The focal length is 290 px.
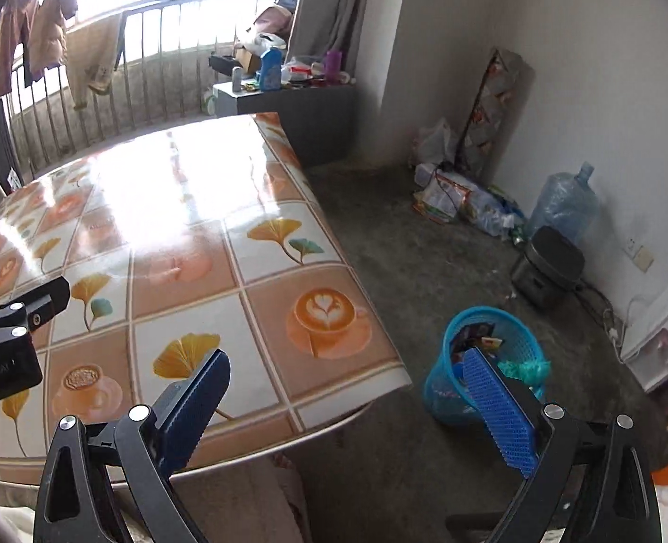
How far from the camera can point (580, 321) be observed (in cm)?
81.8

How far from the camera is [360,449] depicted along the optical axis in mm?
532

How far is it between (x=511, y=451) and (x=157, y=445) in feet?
0.33

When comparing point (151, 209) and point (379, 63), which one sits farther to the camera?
point (379, 63)

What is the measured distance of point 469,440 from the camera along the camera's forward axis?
1.785 ft

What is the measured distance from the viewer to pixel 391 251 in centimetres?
95.8

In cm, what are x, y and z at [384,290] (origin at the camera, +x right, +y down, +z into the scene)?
(14.8, 5.5, 83.8)

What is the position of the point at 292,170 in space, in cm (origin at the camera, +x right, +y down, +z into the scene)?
(-5.4, -12.7, 34.7)

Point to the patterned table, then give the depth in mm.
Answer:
[265,264], 227 mm

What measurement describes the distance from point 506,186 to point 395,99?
74.2cm

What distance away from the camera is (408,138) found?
4.361ft

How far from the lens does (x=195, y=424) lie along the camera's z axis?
7.5cm

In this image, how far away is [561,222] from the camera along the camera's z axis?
2.908 feet

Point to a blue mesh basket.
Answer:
(439, 386)

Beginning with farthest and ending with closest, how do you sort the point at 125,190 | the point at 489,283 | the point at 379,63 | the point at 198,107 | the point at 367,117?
the point at 198,107, the point at 367,117, the point at 379,63, the point at 489,283, the point at 125,190

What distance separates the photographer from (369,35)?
1.02m

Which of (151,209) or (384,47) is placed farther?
(384,47)

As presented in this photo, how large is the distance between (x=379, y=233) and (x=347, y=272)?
800 millimetres

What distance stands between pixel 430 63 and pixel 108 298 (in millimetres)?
1470
